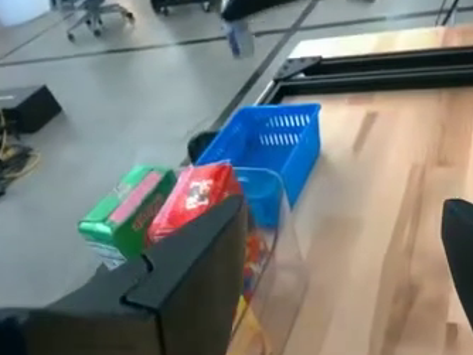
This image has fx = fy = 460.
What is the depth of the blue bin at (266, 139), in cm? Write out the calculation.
Physical size ≈ 11.7 cm
Edge pixels: (229, 121), (315, 160)
Size in pixels = √((315 − 229)² + (160 − 121)²) = 94 px
Depth = focal length × physical size / size in pixels = 460 × 11.7 / 94 = 57.3 cm
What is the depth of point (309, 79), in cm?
66.5
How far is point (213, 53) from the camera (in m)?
3.309
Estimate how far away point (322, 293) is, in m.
0.390
